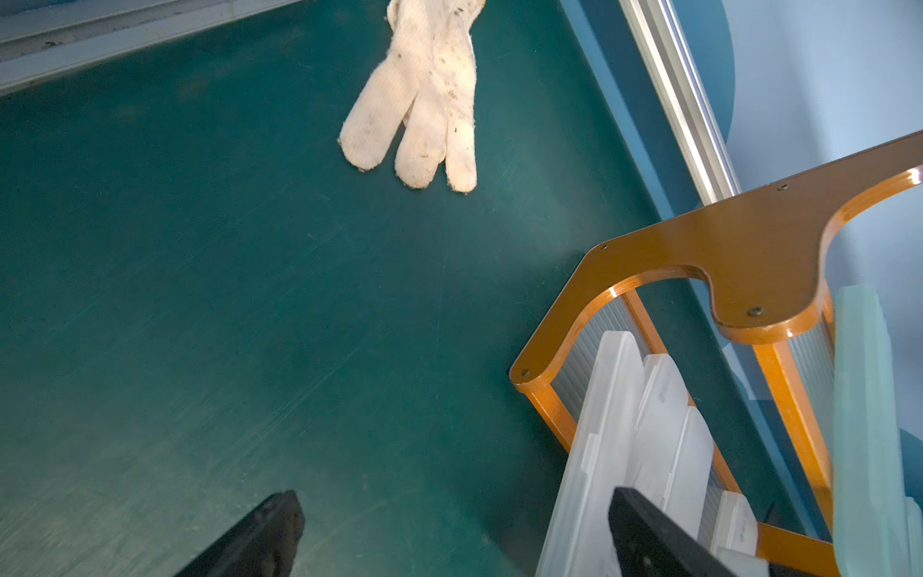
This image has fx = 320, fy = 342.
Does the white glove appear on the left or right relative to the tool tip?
Left
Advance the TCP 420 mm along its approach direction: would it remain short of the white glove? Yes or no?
No
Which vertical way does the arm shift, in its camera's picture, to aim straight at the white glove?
Up
